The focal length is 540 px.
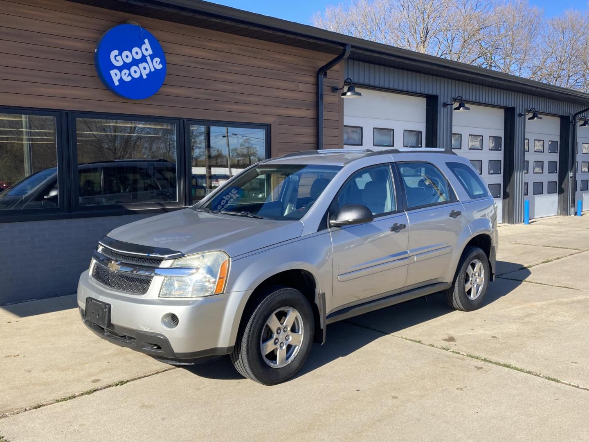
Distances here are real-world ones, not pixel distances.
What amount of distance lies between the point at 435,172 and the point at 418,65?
6.00 meters

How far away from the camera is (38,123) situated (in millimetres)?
6684

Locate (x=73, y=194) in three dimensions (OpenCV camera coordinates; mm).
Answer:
(-2862, -347, 6957)

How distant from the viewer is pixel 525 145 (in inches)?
635

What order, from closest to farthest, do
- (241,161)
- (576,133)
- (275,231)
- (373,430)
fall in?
(373,430)
(275,231)
(241,161)
(576,133)

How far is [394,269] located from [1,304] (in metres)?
4.78

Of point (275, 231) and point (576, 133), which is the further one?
point (576, 133)

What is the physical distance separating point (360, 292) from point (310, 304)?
61 centimetres

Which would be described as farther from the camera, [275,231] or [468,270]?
[468,270]

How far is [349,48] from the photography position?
9.42 meters

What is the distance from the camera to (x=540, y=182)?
1706cm

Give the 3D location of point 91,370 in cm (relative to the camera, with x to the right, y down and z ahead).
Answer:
(-171, 125, 450)

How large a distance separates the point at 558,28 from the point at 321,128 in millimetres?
29839

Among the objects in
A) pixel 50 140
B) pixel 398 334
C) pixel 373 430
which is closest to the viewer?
pixel 373 430

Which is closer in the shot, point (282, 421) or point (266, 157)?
point (282, 421)

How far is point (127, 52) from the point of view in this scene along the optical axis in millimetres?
7203

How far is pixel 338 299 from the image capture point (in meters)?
4.59

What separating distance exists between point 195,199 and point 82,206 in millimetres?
1759

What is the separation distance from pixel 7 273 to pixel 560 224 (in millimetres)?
13929

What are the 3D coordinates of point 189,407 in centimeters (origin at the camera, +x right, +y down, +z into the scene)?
(-74, 132, 381)

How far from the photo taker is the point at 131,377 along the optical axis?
434 cm

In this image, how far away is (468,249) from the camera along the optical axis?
610 centimetres

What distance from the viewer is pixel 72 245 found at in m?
6.99
